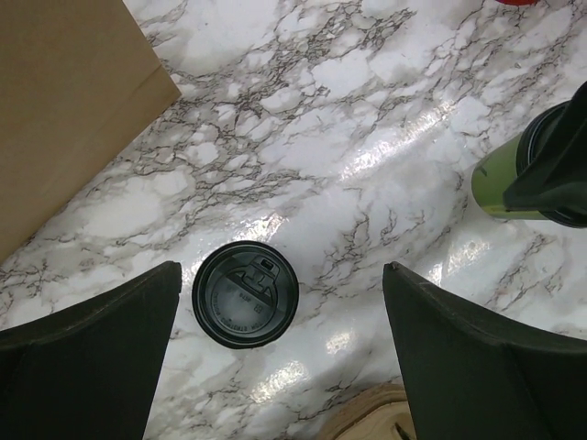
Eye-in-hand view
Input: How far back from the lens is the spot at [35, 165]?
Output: around 26.3 cm
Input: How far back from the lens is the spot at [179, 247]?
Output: around 34.4 cm
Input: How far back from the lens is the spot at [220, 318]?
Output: around 31.4 cm
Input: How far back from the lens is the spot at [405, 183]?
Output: around 35.4 cm
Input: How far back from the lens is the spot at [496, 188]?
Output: around 29.5 cm
